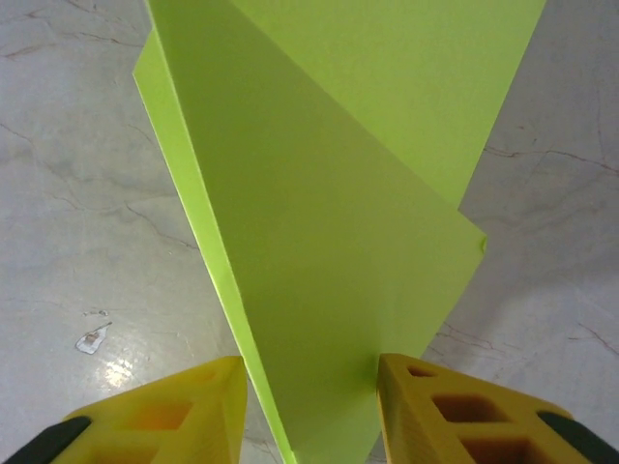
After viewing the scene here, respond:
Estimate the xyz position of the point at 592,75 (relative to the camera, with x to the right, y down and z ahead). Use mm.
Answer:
(81, -45, 106)

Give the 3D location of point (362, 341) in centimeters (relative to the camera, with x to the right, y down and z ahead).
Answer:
(1.4, 2.6, 9.1)

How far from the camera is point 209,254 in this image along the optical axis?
105mm

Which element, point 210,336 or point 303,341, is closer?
point 303,341

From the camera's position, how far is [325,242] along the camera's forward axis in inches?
3.17

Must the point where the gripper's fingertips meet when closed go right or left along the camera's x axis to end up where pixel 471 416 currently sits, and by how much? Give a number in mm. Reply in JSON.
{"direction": "right", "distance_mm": 30}

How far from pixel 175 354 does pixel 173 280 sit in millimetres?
21

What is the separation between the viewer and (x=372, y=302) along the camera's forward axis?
0.090m

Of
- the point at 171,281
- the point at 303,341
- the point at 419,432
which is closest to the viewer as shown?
the point at 419,432

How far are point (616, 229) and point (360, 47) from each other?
9.0 centimetres

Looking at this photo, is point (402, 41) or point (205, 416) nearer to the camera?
point (205, 416)

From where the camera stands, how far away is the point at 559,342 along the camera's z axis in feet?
0.363

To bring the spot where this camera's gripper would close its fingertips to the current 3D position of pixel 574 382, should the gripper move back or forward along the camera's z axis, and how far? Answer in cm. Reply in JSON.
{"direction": "forward", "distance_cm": 1.9}

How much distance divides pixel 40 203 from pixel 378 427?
0.367 feet

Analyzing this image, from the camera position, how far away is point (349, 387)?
0.093 metres

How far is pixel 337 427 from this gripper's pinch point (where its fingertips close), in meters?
0.016

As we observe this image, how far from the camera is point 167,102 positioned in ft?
0.335

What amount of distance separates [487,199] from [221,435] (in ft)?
0.297

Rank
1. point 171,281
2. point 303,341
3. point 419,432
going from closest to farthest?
point 419,432 < point 303,341 < point 171,281

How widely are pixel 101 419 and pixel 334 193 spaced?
0.059 metres

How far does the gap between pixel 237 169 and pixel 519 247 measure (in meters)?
0.085

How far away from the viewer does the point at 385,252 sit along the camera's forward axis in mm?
89

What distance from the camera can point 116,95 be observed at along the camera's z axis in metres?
0.102

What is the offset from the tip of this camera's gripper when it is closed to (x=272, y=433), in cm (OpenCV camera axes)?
(-1.1, 2.3, 1.7)

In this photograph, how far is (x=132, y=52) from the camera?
101 millimetres

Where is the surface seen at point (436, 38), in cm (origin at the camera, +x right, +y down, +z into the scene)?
(3.5, -5.2, 10.0)

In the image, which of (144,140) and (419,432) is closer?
(419,432)
